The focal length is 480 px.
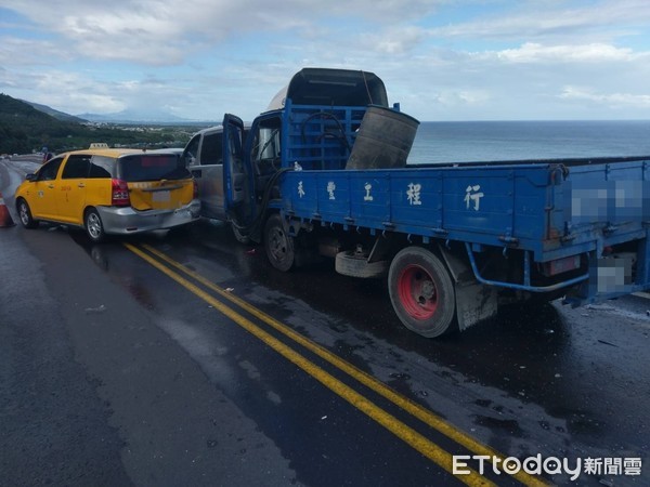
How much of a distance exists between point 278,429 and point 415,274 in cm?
252

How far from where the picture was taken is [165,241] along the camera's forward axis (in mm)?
10203

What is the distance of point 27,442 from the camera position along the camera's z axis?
340cm

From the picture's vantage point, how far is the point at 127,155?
9391 millimetres

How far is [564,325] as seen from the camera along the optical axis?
532 centimetres

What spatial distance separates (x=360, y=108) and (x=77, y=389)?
6.43 metres

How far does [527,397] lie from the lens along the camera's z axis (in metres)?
3.85

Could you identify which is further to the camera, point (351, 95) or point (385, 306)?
point (351, 95)

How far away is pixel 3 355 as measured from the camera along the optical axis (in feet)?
15.8

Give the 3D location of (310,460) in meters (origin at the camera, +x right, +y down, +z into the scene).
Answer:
(-0.10, 1.42, 3.11)

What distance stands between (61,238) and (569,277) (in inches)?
402

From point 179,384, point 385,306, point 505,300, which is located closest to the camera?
point 179,384

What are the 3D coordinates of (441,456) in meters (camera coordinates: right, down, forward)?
(0.76, 1.39, 3.12)

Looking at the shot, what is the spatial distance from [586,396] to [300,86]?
20.6 ft

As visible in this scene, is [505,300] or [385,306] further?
[385,306]

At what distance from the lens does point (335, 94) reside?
8.57 metres

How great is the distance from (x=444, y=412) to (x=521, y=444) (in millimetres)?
577

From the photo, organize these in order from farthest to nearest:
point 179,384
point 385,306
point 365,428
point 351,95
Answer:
point 351,95 → point 385,306 → point 179,384 → point 365,428

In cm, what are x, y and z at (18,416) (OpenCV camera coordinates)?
(-240, 135, 373)

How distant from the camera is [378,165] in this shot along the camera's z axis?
22.9 ft

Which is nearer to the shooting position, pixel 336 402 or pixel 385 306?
pixel 336 402

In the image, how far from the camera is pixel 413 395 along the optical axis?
3.87 meters

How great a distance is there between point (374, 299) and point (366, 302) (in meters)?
0.17
